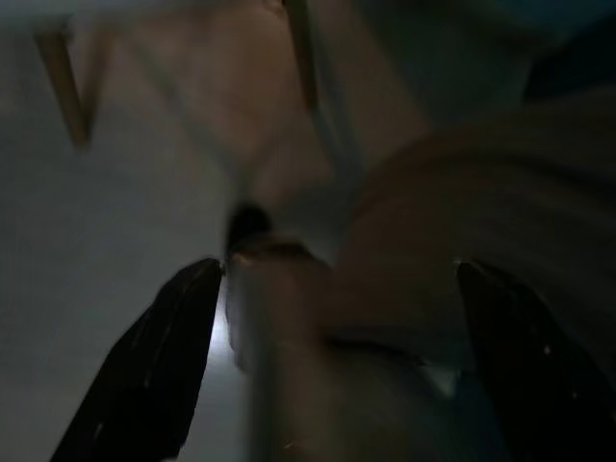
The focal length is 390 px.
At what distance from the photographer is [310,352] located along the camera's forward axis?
0.437ft

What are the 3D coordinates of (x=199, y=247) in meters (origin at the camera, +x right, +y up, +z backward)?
(-0.166, -0.027, -0.585)

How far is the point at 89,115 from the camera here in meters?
0.55

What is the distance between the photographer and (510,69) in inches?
31.25

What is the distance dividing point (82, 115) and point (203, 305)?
550 mm

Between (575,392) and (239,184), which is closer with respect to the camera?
(575,392)

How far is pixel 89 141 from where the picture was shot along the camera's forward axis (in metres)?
0.55

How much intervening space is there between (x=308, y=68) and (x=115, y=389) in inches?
21.63

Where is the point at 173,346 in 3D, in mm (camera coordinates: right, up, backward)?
(-27, -23, -78)

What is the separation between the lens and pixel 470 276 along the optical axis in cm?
10.3

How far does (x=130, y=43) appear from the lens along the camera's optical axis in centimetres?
55.2

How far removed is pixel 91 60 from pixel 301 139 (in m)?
0.31

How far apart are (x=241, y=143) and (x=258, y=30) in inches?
6.71

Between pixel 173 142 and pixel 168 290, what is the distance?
1.751 ft

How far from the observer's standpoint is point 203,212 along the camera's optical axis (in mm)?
586

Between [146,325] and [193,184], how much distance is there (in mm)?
530

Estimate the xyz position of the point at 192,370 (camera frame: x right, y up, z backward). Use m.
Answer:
(-0.026, -0.031, -0.086)

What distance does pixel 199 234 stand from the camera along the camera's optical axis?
58.5cm

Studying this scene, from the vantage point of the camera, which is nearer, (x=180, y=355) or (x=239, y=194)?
(x=180, y=355)

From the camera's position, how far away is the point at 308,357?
5.16 inches

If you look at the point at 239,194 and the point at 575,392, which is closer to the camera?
the point at 575,392
